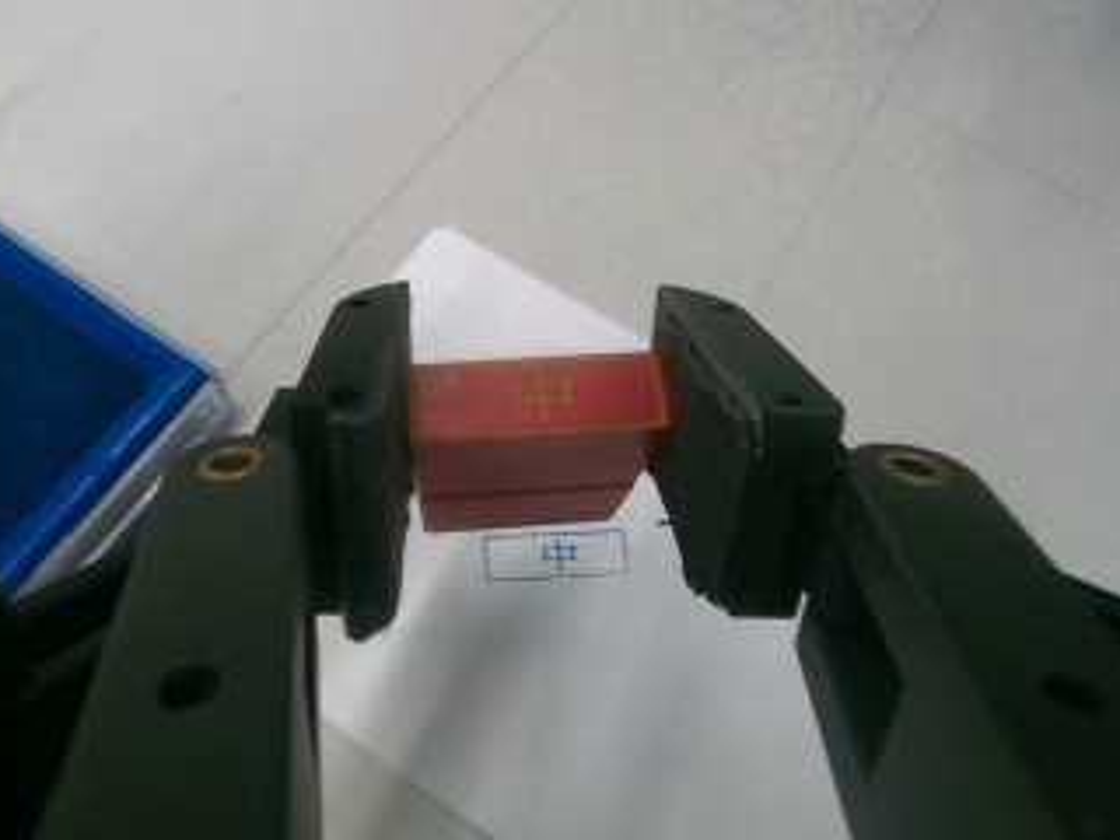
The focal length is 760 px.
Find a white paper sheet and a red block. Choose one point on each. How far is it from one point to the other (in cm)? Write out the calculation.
White paper sheet: pixel (589, 708), depth ≈ 14.7 cm
Red block: pixel (537, 432), depth ≈ 9.0 cm
Gap across the image ≈ 5.6 cm
Depth gap = 14.7 − 9.0 = 5.7 cm
Distance = √(gap across the image² + depth gap²) = √(5.6² + 5.7²) = 8.0 cm
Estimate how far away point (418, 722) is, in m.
0.144
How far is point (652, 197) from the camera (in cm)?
19.8
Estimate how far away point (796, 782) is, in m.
0.144
